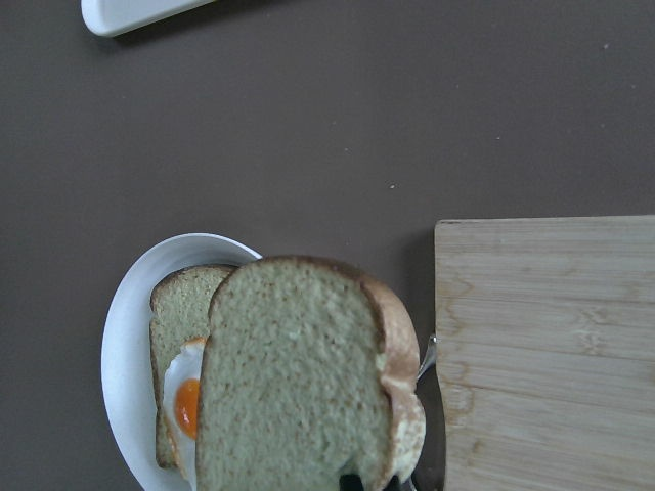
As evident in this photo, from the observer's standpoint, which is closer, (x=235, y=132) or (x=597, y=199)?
(x=597, y=199)

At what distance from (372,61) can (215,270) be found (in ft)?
0.556

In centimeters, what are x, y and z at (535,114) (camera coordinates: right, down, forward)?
(10.7, -6.7, 24.4)

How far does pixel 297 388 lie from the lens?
5.37 inches

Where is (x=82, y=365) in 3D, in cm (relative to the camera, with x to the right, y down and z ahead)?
(-22.3, 11.0, 42.7)

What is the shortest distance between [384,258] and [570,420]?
0.126m

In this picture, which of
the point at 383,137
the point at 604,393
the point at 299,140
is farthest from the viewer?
the point at 299,140

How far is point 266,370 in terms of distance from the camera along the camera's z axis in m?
0.143

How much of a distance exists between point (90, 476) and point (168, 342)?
7.16 inches

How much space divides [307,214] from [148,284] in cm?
14.1

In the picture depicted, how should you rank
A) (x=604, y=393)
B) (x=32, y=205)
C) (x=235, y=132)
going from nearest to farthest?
(x=604, y=393), (x=235, y=132), (x=32, y=205)

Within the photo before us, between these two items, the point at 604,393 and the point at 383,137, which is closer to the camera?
the point at 604,393

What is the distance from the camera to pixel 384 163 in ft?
0.934

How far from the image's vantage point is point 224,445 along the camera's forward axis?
148 mm

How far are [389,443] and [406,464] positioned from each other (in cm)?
1.0

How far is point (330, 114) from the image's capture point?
303 mm

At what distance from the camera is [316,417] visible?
0.132 m

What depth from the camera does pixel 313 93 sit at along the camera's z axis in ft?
1.013

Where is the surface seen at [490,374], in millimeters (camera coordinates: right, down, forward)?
(81, 65, 236)

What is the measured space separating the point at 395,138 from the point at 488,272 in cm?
9.8

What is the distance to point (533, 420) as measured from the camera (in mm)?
226

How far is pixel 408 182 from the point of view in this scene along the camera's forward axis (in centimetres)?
27.7
